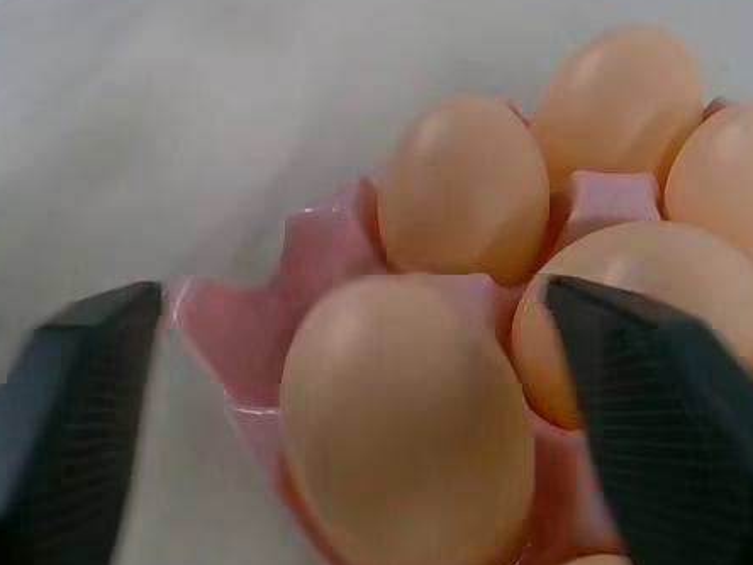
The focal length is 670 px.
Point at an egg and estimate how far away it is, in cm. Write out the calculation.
Position in the image: (406, 425)
Edge pixels: (282, 438), (529, 426)
Size in the image = sqrt((529 - 282)^2 + (438 - 426)^2) = 247 px
Real size ≈ 4.0 cm
Depth = focal length * real size / size in the image = 670 * 4.0 / 247 = 10.9 cm
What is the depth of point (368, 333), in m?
0.108
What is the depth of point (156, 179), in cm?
22.2
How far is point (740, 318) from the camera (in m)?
0.110
